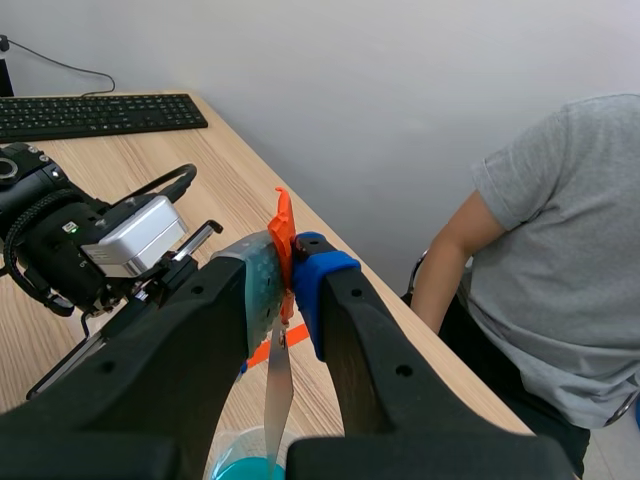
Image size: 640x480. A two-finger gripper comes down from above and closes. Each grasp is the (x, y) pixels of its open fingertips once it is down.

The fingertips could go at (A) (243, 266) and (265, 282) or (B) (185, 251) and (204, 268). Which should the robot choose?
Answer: B

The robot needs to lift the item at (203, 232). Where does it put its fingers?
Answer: [[179, 275], [218, 237]]

